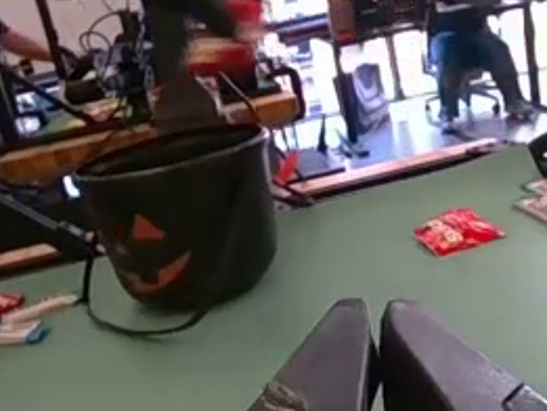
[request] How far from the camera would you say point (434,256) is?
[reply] approx. 0.603 m
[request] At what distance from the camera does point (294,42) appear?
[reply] approx. 4.013 m
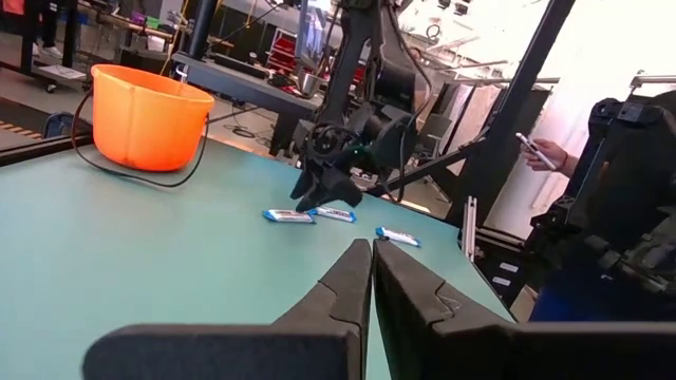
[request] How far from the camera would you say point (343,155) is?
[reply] approx. 0.495 m
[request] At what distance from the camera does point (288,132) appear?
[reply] approx. 1.062 m
